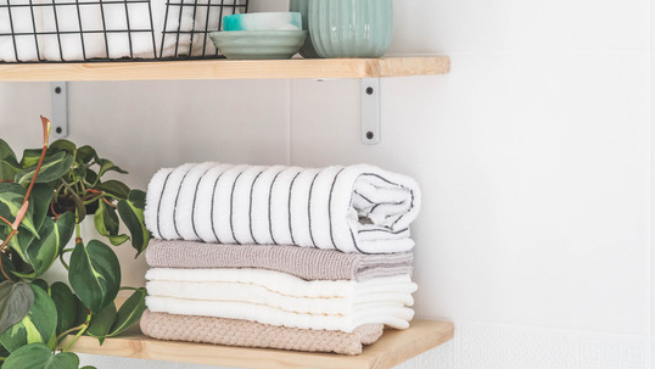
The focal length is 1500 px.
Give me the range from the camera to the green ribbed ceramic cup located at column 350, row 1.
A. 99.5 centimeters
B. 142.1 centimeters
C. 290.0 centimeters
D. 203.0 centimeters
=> B
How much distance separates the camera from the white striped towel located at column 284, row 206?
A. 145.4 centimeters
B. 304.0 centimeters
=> A
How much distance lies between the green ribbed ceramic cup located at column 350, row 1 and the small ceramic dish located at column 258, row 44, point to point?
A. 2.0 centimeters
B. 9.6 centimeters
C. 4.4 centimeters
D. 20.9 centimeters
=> B
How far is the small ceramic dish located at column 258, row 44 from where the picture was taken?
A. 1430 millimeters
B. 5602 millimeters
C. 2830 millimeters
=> A
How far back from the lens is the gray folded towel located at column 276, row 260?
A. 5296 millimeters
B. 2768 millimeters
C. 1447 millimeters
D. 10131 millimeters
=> C
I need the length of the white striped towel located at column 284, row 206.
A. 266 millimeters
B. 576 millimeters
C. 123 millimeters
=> A
